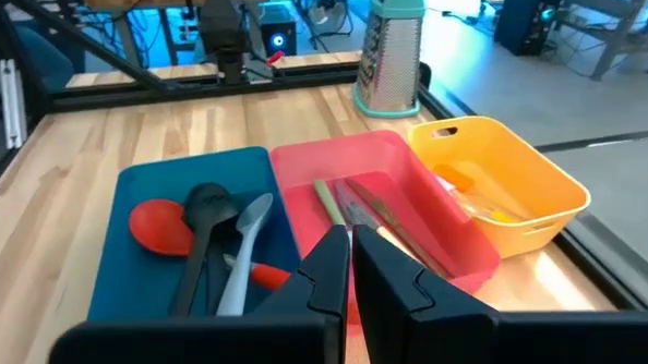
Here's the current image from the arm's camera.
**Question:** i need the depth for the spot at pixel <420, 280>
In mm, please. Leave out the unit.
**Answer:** 69

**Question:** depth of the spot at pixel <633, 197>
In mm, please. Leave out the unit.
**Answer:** 1769

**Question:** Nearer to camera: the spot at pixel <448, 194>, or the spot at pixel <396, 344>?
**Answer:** spot at pixel <396, 344>

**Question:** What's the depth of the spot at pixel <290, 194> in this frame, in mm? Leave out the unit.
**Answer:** 500

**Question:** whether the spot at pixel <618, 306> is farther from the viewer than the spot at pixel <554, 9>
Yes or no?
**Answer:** No

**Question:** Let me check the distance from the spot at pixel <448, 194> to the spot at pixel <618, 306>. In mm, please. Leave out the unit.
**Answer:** 205

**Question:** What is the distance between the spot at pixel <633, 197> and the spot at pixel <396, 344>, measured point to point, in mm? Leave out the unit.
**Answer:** 2297

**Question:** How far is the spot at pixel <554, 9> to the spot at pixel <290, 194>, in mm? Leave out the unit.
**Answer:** 3423

